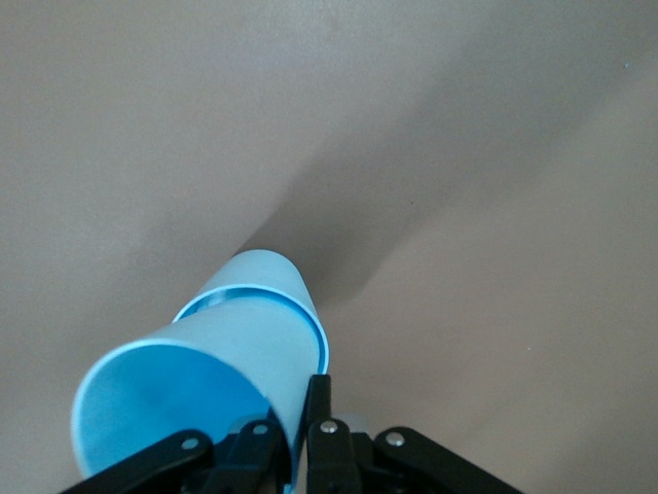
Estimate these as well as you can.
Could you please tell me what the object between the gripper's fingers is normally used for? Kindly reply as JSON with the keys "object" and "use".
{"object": "cup", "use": "holding drinks"}
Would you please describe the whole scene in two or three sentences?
Two light blue cups are seen close together at the lower left, the nearer one with its open end facing the camera and gripped by black fingers with visible screws. The farther cup meets a plain greyish-beige surface that fills the background. A soft, wide shadow stretches from the cups towards the upper right.
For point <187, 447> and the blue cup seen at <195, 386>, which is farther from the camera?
the blue cup seen at <195, 386>
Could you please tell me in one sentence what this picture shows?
A black gripper is holding a light blue cup by its side, with another light blue cup just beyond it on a plain greyish surface.
